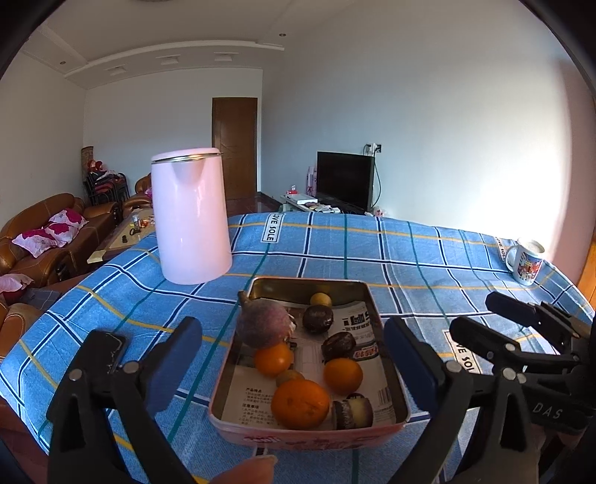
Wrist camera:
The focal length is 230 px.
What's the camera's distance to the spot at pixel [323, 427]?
~14.8 cm
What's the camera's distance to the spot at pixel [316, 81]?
~209.2 cm
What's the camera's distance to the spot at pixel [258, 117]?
~385.1 cm
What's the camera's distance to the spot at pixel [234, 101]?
~350.5 cm
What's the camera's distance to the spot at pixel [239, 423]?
~15.2 cm
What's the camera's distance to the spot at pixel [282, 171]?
~338.4 cm
